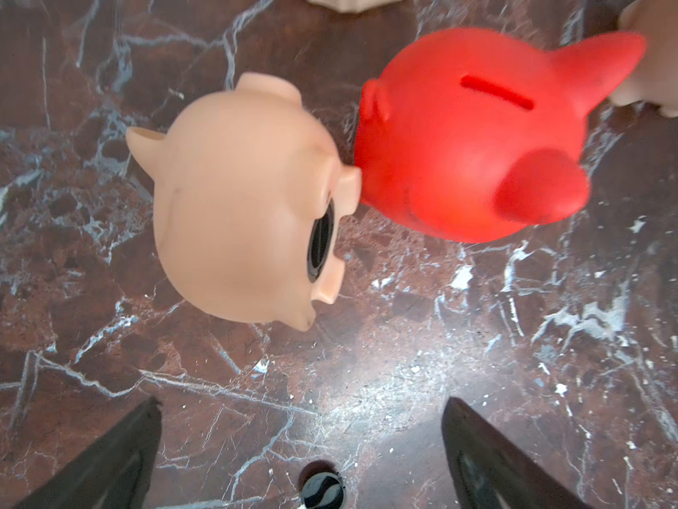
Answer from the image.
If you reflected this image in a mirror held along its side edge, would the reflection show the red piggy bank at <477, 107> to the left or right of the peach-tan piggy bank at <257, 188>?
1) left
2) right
1
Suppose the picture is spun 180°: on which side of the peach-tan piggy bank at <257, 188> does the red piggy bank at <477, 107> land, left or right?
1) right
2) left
2
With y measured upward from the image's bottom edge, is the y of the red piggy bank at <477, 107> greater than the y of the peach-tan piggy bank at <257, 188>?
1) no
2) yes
2
